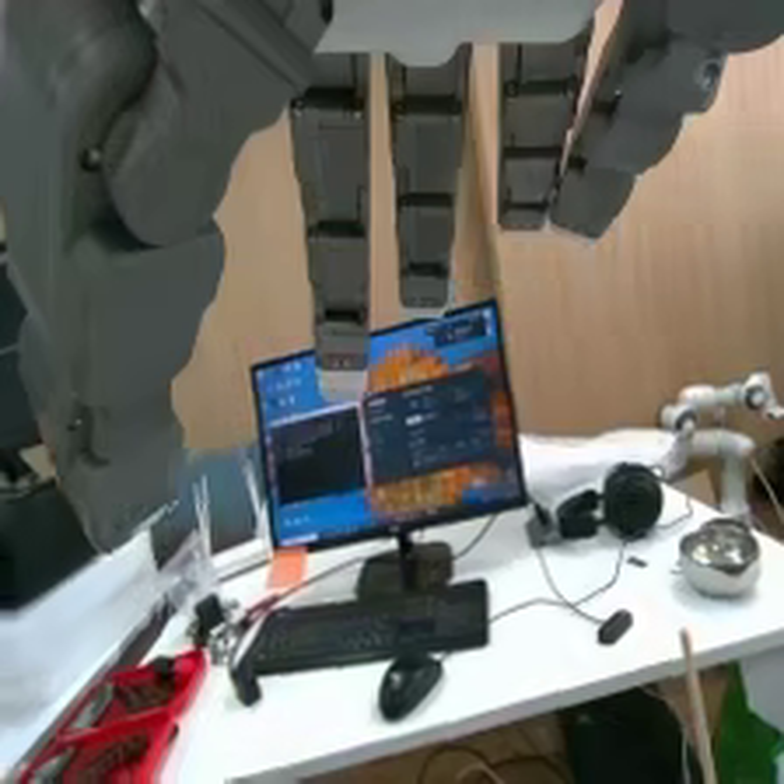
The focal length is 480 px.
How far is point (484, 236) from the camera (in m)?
2.736
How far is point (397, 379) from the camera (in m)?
1.007
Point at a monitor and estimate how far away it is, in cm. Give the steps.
Position in the image: (432, 439)
Opposite edges: (263, 454), (514, 403)
Span in the image = √((514 - 263)² + (454 - 403)²) = 256 px
Real span ≈ 53.7 cm
Distance = focal length × real span / span in the image = 480 × 53.7 / 256 = 100.7 cm
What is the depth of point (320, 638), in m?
0.854
